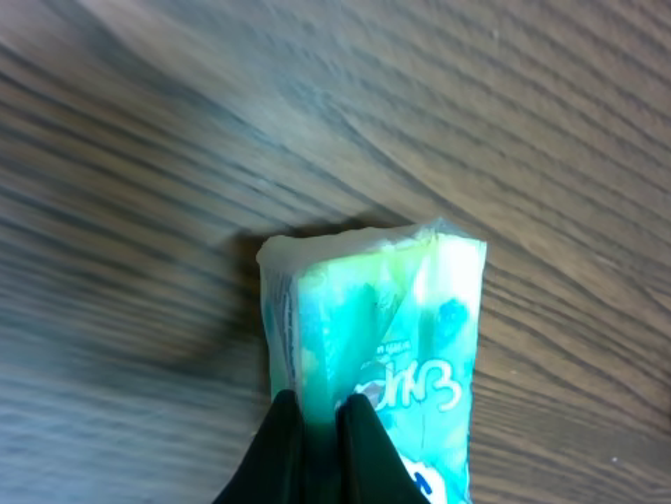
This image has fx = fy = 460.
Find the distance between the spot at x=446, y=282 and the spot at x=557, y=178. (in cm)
about 7.1 centimetres
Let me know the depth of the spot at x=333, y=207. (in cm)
about 11.9 centimetres
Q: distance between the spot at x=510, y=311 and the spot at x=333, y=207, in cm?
about 7.2 centimetres
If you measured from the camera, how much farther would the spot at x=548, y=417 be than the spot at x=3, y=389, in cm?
about 6.6 centimetres
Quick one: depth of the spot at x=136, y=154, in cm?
about 9.9 centimetres
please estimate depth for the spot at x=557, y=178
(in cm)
about 14.5 centimetres
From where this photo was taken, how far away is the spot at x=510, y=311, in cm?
about 14.8 centimetres
